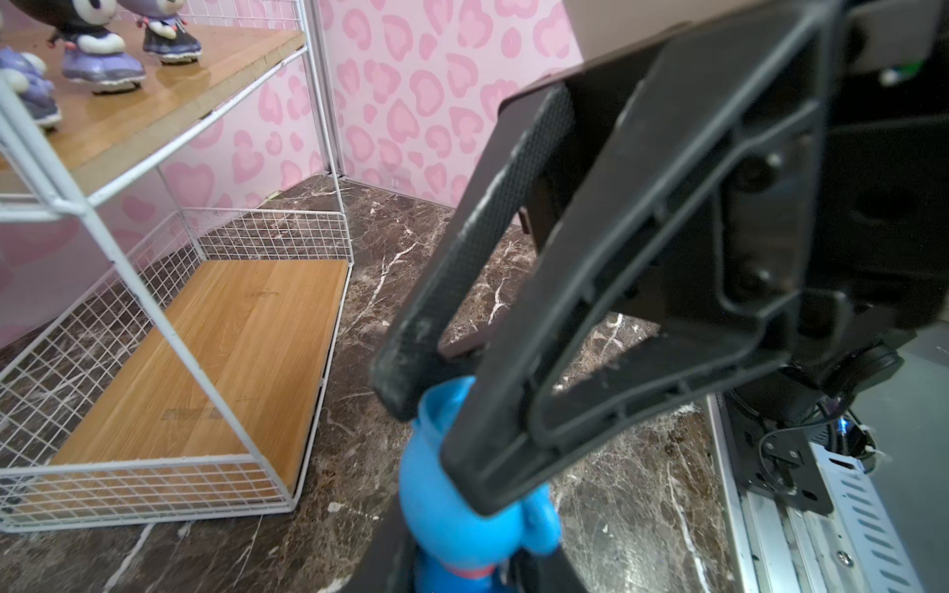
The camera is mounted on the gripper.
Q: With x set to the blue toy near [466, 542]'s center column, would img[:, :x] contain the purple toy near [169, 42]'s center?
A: yes
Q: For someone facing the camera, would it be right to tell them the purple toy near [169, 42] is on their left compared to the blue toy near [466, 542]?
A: no
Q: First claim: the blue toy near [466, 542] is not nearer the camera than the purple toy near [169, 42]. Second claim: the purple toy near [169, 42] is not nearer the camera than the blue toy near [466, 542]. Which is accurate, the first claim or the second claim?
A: the second claim
